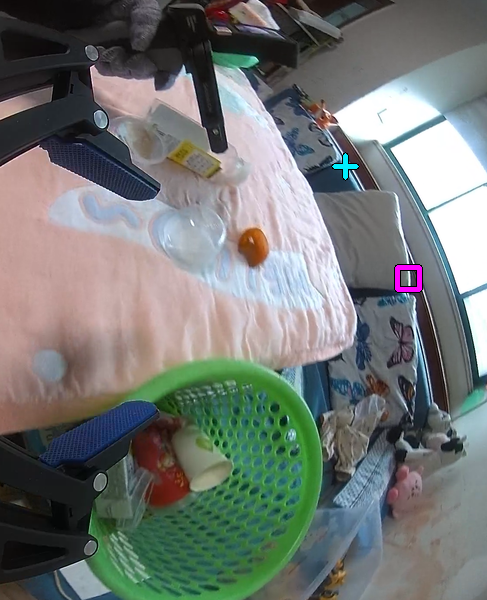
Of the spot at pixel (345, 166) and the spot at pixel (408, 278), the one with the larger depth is the spot at pixel (345, 166).
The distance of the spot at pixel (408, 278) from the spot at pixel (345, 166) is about 72.2 centimeters.
